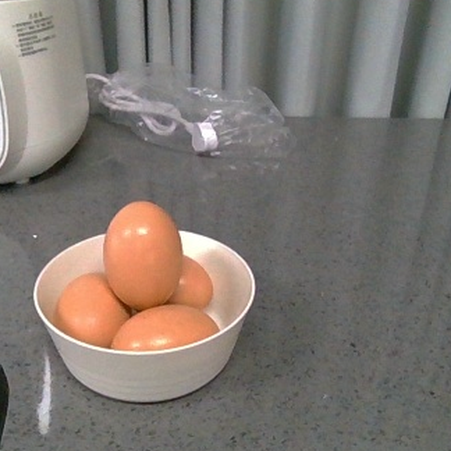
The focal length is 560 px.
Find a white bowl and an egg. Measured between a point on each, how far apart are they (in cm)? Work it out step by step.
White bowl: at (121, 375), depth ~ 27.2 cm
Egg: at (142, 240), depth ~ 28.8 cm
Offset in the image plane ~ 6.7 cm
Depth offset = 28.8 - 27.2 = 1.6 cm
Distance = sqrt(offset in the image plane**2 + depth offset**2) = sqrt(6.7**2 + 1.6**2) = 6.9 cm
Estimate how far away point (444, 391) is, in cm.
29.6
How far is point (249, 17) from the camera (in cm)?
65.8
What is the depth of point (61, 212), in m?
0.490
